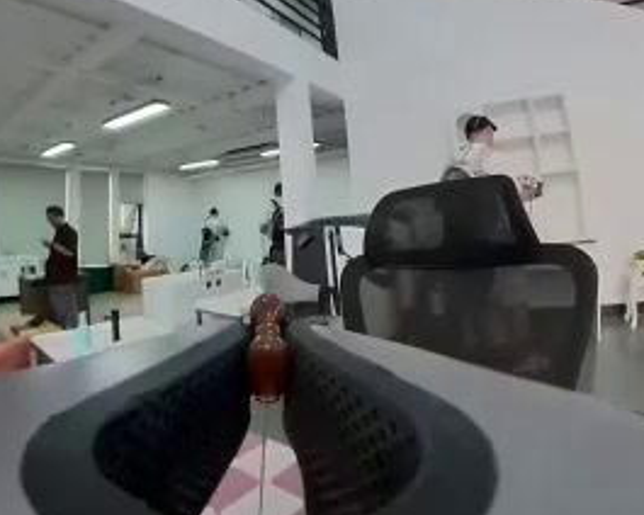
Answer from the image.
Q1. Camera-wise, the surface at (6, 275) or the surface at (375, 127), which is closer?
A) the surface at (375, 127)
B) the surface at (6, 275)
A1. A

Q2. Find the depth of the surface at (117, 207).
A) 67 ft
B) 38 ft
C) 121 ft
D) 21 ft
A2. D

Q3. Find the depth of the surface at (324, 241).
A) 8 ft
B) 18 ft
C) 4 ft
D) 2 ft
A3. A

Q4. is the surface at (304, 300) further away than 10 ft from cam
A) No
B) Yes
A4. A

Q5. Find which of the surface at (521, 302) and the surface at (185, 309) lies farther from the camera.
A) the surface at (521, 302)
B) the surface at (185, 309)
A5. B

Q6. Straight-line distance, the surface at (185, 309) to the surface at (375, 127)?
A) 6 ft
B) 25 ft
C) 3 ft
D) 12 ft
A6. D

